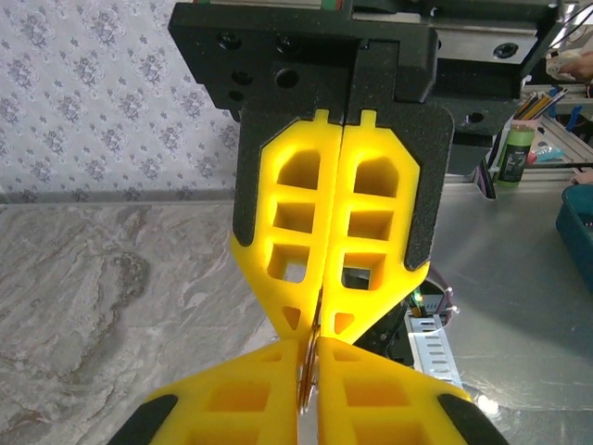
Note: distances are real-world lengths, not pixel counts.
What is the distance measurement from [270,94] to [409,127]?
35mm

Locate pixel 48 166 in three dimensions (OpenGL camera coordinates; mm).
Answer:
(-521, 117, -743)

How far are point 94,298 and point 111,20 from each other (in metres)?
0.433

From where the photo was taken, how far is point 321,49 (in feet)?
0.307

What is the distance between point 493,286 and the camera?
511 mm

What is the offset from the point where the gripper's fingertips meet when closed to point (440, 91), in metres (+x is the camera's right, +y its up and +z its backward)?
(0.041, 0.075, -0.018)

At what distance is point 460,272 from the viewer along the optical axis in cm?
53.5

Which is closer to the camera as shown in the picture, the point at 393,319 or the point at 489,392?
the point at 489,392

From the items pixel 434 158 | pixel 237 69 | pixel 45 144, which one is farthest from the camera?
pixel 45 144

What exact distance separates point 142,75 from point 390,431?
27.58 inches

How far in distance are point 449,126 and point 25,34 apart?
2.474 feet

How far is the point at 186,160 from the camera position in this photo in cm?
72.9

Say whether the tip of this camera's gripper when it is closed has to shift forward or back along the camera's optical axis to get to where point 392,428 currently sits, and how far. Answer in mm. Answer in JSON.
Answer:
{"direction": "back", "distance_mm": 35}

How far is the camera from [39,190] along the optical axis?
0.781 m

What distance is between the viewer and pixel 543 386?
40.1 centimetres

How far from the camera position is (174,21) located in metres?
0.094

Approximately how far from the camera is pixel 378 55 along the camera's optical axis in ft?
0.286

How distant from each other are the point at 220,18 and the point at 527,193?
739mm

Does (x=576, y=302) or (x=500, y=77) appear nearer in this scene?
(x=500, y=77)

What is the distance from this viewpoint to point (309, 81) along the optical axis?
9.3cm

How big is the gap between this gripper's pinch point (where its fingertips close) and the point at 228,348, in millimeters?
389

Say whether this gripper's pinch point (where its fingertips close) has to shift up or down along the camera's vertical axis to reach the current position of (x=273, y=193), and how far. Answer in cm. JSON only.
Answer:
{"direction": "up", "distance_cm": 4.2}

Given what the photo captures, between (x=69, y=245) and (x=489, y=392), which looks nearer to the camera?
(x=489, y=392)

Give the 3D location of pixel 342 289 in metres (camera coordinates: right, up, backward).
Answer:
(0.010, -0.017, -0.091)

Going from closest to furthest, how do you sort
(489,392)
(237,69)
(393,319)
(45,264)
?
1. (237,69)
2. (489,392)
3. (393,319)
4. (45,264)

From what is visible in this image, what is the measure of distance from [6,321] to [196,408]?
0.587m

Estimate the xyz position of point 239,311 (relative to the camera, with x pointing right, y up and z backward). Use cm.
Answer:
(-8.4, -12.1, -49.5)
